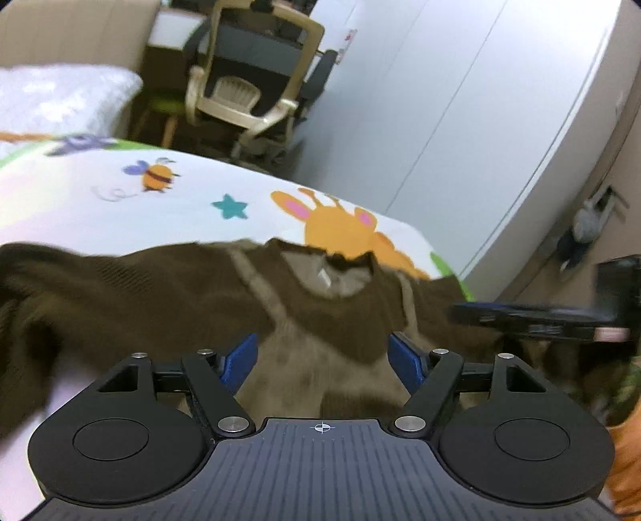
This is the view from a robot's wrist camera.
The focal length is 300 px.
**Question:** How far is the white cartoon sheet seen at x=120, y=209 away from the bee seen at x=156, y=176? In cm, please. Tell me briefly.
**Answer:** ~7.5 centimeters

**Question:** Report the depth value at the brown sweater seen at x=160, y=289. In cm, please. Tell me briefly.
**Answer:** The brown sweater seen at x=160, y=289 sits about 18.4 centimeters away.

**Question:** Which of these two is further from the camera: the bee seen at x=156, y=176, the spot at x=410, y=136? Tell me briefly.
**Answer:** The spot at x=410, y=136 is farther.

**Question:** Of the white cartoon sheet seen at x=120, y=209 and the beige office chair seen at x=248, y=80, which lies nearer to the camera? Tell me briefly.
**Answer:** That would be the white cartoon sheet.

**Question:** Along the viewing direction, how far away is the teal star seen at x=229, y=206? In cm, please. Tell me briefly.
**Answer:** Roughly 32.8 centimeters.

